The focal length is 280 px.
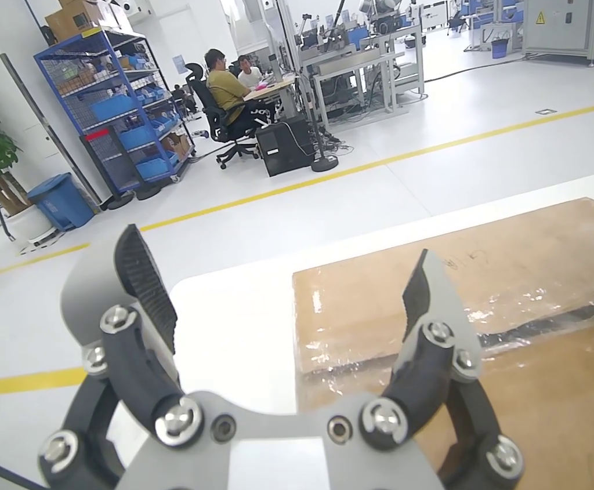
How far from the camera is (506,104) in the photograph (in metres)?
2.539

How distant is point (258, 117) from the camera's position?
3.063m

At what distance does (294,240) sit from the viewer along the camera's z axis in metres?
1.772

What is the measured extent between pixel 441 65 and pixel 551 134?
3333mm

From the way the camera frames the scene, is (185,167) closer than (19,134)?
No

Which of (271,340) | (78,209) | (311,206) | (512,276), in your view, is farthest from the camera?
(78,209)

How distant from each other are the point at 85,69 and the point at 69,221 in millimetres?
1617

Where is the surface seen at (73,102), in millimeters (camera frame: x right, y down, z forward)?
(-2329, -1481, 2638)

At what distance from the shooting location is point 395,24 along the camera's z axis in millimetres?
3164

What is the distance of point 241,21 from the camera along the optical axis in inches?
197.27

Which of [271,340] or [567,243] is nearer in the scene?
[567,243]

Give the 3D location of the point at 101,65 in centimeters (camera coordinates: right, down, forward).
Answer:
(-209.6, -192.2, 270.9)

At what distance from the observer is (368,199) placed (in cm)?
191.8

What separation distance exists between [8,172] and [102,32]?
168.9 centimetres

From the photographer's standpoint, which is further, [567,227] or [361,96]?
[361,96]

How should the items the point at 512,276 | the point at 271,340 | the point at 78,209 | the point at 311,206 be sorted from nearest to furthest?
the point at 512,276, the point at 271,340, the point at 311,206, the point at 78,209

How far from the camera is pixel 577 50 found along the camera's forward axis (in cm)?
276.9

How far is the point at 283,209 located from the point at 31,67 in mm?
2907

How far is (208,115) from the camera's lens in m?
3.107

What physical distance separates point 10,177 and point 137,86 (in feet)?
5.356

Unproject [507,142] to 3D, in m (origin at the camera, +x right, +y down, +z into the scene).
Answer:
(1.565, -0.757, 2.002)

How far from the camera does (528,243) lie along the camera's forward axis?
23.5cm

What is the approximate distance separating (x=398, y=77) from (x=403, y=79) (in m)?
0.064
